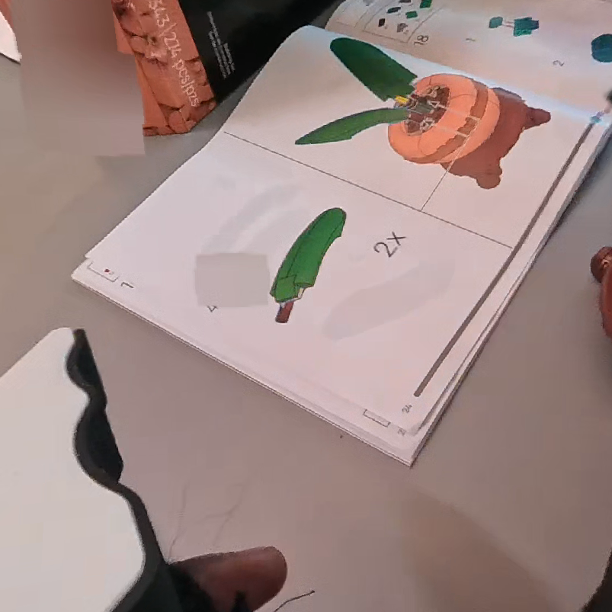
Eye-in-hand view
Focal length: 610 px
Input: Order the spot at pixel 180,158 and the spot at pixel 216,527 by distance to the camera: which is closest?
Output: spot at pixel 216,527
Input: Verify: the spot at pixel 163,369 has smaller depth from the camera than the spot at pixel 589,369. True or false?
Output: false
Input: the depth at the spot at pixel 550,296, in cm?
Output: 23.8
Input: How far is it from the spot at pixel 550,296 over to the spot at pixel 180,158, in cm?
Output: 19.7
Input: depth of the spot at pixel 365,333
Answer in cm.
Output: 24.2
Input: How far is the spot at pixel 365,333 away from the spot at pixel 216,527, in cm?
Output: 9.0
